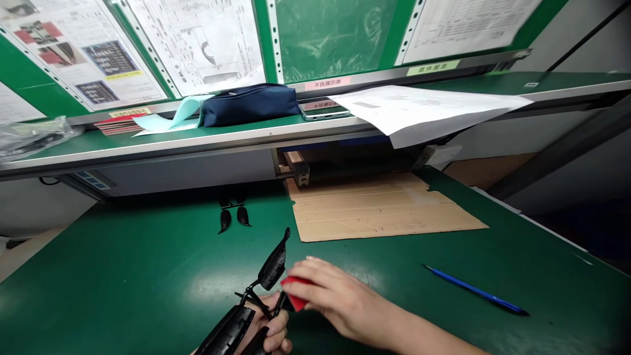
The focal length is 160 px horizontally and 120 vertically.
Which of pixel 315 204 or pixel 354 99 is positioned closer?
pixel 354 99

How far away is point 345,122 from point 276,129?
12.3 cm

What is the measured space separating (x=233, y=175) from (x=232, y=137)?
0.42 meters

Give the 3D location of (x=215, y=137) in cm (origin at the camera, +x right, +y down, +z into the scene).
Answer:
(-18.4, -10.1, 26.9)

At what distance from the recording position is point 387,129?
0.28 meters

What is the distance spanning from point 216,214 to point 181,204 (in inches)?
7.76

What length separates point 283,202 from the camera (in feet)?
1.98

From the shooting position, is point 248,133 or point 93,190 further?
point 93,190

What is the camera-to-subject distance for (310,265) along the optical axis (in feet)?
0.88

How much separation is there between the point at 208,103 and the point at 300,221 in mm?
484

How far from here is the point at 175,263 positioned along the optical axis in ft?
1.26

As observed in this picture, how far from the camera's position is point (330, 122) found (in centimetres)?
30.8

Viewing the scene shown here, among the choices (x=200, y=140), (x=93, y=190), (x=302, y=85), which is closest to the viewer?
(x=200, y=140)

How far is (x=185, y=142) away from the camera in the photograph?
0.26 m

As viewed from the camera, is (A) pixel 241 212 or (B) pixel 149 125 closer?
(B) pixel 149 125

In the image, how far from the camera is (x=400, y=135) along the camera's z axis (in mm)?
328

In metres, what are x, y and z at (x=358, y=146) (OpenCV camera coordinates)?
(0.162, -0.164, 0.721)

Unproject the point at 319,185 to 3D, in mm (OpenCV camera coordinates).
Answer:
(10, 41, 689)

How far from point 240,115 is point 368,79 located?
345mm

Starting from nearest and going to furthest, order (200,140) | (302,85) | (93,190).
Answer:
(200,140)
(302,85)
(93,190)

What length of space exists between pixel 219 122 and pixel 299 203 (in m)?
0.44

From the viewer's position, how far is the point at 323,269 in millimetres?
261

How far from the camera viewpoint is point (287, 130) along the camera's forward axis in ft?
0.97
